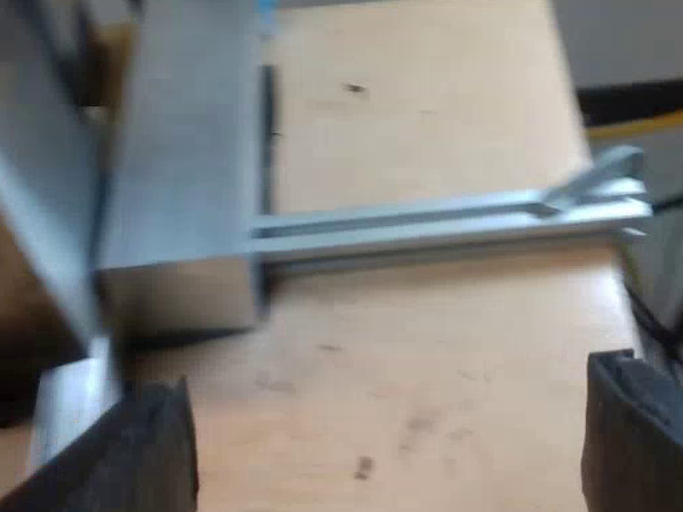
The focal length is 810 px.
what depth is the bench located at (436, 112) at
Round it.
about 24 in
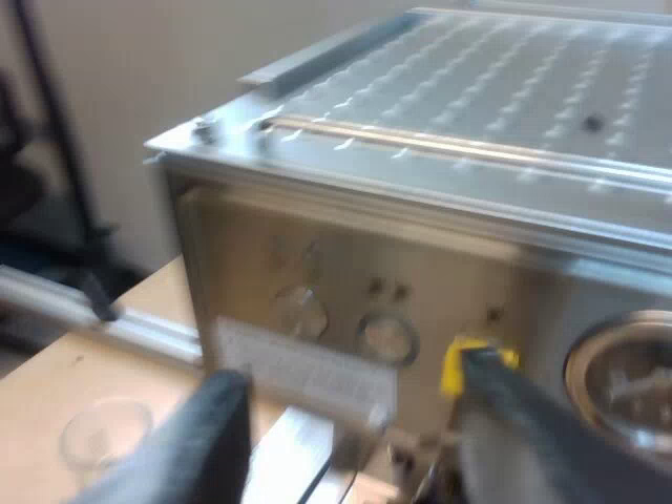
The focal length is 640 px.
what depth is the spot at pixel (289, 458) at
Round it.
about 17 in
